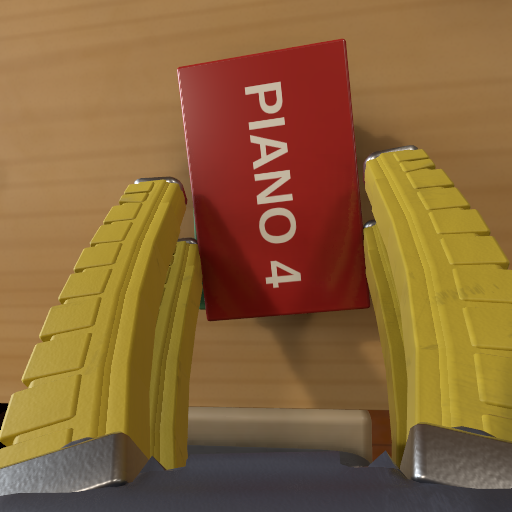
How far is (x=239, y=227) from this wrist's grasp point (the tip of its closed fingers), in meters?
0.017

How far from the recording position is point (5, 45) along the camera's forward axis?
0.234m

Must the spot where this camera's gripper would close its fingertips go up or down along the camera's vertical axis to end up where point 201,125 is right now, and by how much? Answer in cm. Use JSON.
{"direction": "up", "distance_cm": 4.0}

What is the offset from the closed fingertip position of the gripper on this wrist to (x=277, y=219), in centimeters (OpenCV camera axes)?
(0.1, 0.0, 0.5)

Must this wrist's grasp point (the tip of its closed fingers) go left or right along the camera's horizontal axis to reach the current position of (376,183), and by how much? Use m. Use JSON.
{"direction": "right", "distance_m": 0.030}

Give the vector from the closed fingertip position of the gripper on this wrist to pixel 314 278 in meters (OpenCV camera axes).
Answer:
(0.016, 0.024, 0.005)

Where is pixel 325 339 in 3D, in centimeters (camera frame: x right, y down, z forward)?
(4.3, 5.2, 22.4)

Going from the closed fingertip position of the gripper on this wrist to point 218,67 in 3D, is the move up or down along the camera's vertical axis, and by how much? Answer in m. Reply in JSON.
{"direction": "up", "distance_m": 0.062}

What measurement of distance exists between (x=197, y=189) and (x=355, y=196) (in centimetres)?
6.6

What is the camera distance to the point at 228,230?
0.153 metres

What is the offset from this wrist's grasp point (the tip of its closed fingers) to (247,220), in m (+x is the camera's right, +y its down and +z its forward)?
(-0.012, 0.000, 0.006)

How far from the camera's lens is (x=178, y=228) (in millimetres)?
131

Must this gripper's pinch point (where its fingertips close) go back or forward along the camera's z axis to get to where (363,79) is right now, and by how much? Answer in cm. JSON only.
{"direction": "forward", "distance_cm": 6.4}

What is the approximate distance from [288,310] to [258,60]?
10.3cm

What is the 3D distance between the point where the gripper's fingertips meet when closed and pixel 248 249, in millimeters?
18

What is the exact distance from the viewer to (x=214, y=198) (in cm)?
15.3

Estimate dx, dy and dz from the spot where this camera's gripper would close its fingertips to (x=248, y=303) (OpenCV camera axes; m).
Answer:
(-0.011, 0.035, 0.009)

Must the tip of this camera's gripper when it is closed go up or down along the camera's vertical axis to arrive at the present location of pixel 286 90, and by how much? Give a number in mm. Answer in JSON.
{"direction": "up", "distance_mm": 52}

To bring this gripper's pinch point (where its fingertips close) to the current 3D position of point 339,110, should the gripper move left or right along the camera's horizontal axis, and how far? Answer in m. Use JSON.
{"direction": "right", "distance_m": 0.025}

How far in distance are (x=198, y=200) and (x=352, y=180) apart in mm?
64
